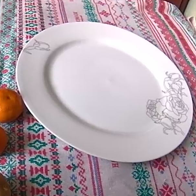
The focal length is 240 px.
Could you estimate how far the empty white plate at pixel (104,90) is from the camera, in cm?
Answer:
Around 26.9 cm.
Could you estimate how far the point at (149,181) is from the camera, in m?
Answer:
Around 0.215 m.
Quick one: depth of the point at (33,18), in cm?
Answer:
Around 32.8 cm.
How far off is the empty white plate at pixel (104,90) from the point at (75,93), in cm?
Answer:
Around 3.3 cm.
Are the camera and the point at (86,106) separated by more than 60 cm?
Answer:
Nope.
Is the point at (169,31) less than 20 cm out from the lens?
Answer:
Nope.
